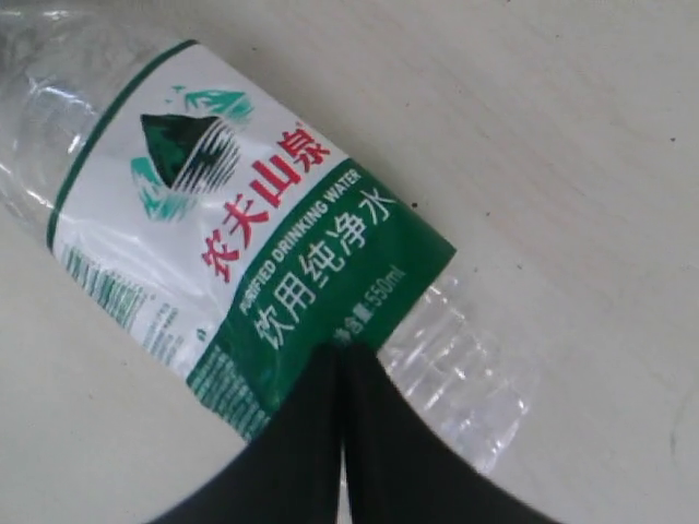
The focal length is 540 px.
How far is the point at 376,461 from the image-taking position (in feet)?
0.239

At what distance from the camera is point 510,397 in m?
0.164

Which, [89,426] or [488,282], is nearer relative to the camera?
[488,282]

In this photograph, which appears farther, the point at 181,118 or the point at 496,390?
the point at 496,390

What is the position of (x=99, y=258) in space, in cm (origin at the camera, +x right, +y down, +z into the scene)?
(-6.1, 0.5, 13.3)

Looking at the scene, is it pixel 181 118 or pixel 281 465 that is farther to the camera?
pixel 181 118

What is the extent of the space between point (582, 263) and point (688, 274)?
0.085 ft

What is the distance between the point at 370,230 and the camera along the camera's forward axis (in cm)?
11.9

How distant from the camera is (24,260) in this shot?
201 mm

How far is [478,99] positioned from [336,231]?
6.1cm

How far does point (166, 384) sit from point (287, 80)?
0.117 m

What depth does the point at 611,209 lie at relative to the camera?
145 mm

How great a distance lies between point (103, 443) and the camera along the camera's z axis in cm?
21.1

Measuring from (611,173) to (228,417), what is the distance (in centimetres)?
11.5

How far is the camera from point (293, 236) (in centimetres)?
11.8

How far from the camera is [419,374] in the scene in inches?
6.61

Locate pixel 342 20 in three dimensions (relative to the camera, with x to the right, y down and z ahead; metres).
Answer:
(-0.002, -0.062, 0.153)
